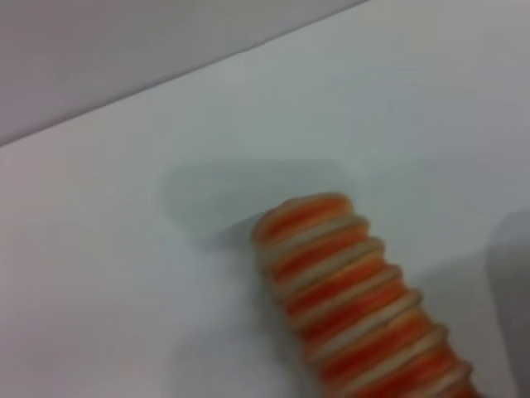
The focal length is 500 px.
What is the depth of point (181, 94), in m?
0.313
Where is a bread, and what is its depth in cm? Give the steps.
Location: (370, 340)
Opposite edges: (305, 348), (404, 284)
Size in pixels = sqrt((404 - 305)**2 + (348 - 284)**2) = 118 px
Actual size ~ 5.5 cm
Depth = focal length * actual size / size in pixels = 500 * 5.5 / 118 = 23.3 cm
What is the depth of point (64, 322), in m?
0.269
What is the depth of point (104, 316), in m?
0.269
